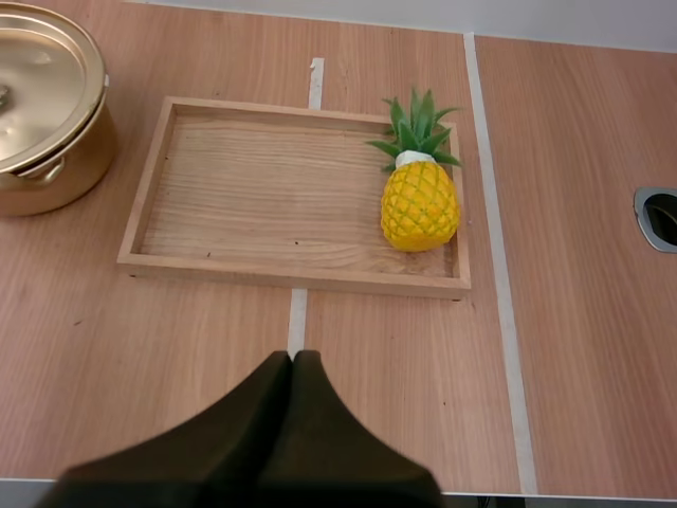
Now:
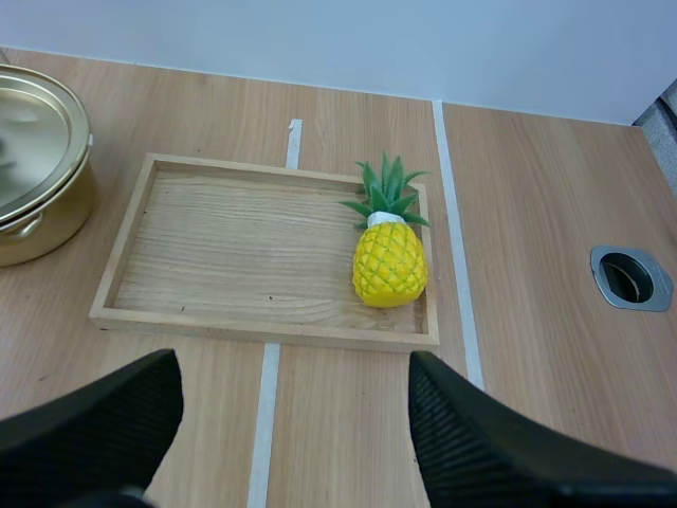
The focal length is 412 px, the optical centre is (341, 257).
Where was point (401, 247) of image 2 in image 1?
[432, 186]
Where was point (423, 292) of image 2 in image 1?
[454, 235]
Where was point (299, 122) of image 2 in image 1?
[321, 60]
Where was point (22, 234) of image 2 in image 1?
[46, 180]
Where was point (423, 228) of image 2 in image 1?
[454, 168]
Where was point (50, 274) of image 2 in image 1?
[77, 222]
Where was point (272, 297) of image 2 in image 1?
[298, 243]
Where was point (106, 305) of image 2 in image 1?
[133, 251]
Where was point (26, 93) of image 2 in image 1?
[39, 34]
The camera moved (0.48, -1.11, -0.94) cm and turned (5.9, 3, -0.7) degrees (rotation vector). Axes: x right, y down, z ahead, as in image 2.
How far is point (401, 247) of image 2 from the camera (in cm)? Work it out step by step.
Match in image 1: (432, 186)
Lens distortion: small
With the camera's turn undone = (432, 186) rotated by (-5.9, -3, 0.7) degrees = (409, 231)
Parallax in y = 231 − 247 = -16 px
Pixels from centre = 231 − 257 = -26 px
Depth = (focal length × move down − pixels from centre × move ahead) / parallax = (412 × (-1.11) − (-26) × (-0.94)) / (-16) = (-457.32 − 24.44) / (-16) = -481.76 / (-16) = 30.1 cm
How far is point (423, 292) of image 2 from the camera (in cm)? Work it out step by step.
Match in image 1: (454, 235)
Lens distortion: small
With the camera's turn undone = (454, 235) rotated by (-5.9, -3, 0.7) degrees = (431, 279)
Parallax in y = 279 − 292 = -13 px
Pixels from centre = 279 − 257 = 22 px
Depth = (focal length × move down − pixels from centre × move ahead) / parallax = (412 × (-1.11) − 22 × (-0.94)) / (-13) = (-457.32 − (-20.68)) / (-13) = -436.64 / (-13) = 33.6 cm
